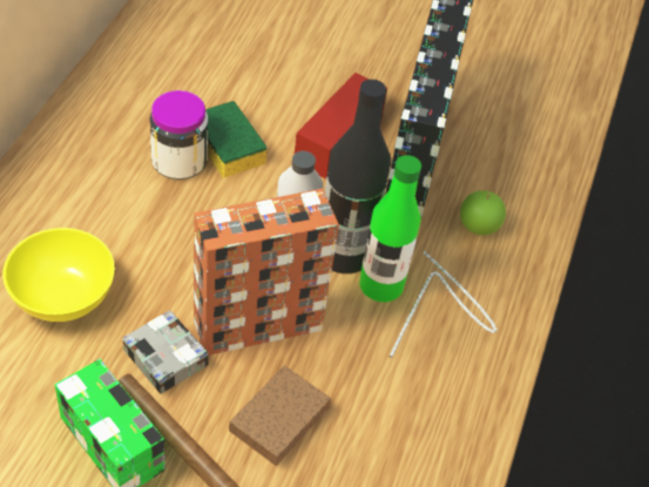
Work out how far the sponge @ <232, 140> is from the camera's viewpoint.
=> approximately 1.55 m
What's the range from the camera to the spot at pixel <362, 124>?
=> approximately 1.28 m
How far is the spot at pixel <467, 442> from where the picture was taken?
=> approximately 1.31 m
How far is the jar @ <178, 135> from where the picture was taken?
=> approximately 1.47 m
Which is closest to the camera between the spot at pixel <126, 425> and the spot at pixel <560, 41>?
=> the spot at pixel <126, 425>
